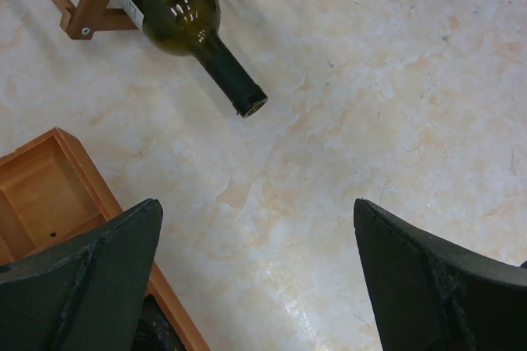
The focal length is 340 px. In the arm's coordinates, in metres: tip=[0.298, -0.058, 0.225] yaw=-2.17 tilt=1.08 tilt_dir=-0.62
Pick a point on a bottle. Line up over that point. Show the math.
Bottle: pixel (176, 1)
Spot straight below the gripper: (249, 224)
Gap right in the picture ≈ -0.064 m
Gap up in the picture ≈ 0.178 m
Picture right, in the arm's axes = (cos(yaw), sin(yaw)) = (cos(-2.17), sin(-2.17)) = (-0.564, -0.826)
Picture up, in the arm's axes = (-sin(yaw), cos(yaw)) = (0.826, -0.564)
Move = gap right · picture right + gap up · picture up = -0.064 · (-0.564, -0.826) + 0.178 · (0.826, -0.564) = (0.183, -0.048) m
New position = tip + move = (0.298, -0.058) + (0.183, -0.048) = (0.481, -0.106) m
Length of the move = √(0.183² + (-0.048)²) = 0.189 m
Lined up before moving (within 0.02 m)? 0.189 ≥ 0.02, so no
